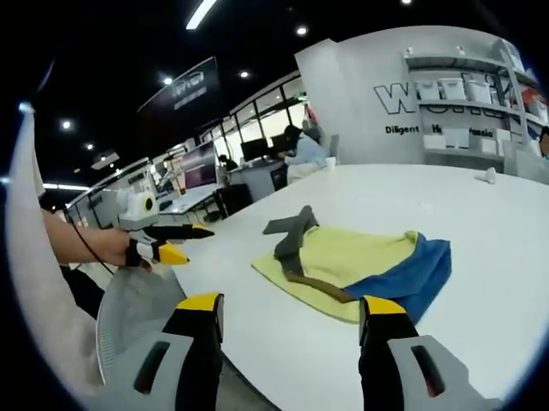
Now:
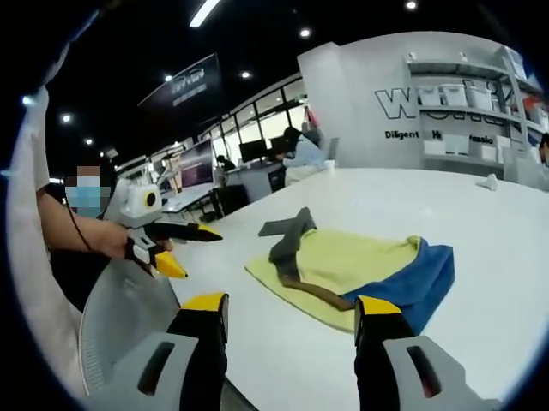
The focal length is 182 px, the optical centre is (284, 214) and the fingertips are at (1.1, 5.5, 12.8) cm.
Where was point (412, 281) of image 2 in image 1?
[409, 274]
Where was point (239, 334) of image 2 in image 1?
[247, 327]
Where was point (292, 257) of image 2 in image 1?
[296, 253]
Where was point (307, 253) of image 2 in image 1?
[310, 250]
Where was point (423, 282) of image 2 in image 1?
[420, 275]
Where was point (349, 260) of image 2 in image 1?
[350, 255]
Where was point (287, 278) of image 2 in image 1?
[292, 274]
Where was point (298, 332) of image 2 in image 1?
[303, 324]
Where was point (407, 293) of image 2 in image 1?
[404, 285]
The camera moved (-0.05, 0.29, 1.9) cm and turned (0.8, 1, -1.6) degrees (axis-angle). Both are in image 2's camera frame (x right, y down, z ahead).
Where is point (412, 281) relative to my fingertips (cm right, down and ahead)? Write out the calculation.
Match in image 1: (409, 274)
Lens distortion: too large to triangulate
Depth ≈ 22.6 cm
Right of the camera ≈ 20.7 cm
Down from the camera ≈ 10.9 cm
Offset = (right, down, depth) − fingertips = (20.7, 10.9, 22.6) − (1.1, 5.5, 12.8) = (19.6, 5.4, 9.8) cm
Between the fingers? no
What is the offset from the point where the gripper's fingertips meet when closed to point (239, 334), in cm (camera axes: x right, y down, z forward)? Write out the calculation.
Match in image 1: (247, 327)
Lens distortion: too large to triangulate
Depth ≈ 23.3 cm
Right of the camera ≈ -6.9 cm
Down from the camera ≈ 18.8 cm
Offset = (right, down, depth) − fingertips = (-6.9, 18.8, 23.3) − (1.1, 5.5, 12.8) = (-8.0, 13.3, 10.5) cm
Between the fingers? no
